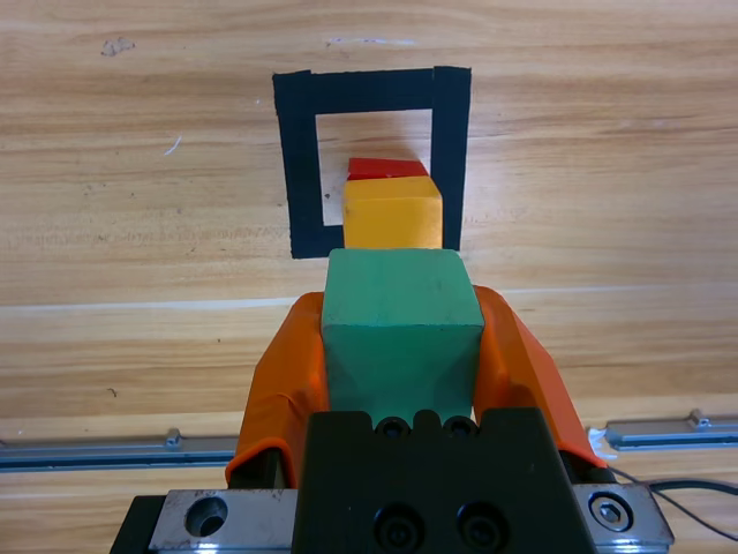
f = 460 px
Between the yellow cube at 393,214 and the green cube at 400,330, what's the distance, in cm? The distance is about 7.8cm.
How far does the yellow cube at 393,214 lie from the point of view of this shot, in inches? 7.2in or so.
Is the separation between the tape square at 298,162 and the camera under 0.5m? yes
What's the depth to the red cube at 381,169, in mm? 230mm or so.
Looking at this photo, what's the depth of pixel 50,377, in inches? Somewhere near 12.3in.
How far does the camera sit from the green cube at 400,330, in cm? The camera is 11.6cm from the green cube at 400,330.
